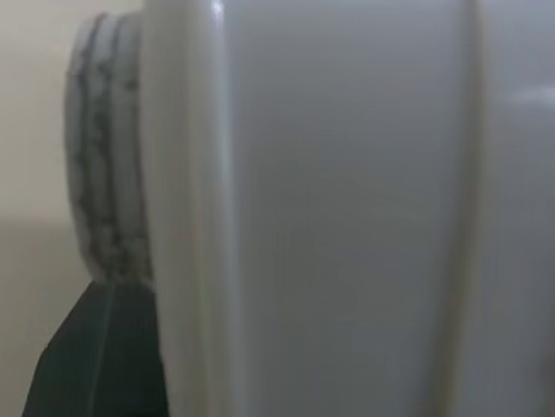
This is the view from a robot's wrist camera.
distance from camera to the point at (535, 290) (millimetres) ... 53
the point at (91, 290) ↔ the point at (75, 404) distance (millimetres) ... 14
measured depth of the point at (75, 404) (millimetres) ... 61
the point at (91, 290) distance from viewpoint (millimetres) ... 71
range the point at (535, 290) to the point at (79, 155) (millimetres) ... 38
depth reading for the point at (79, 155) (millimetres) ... 57
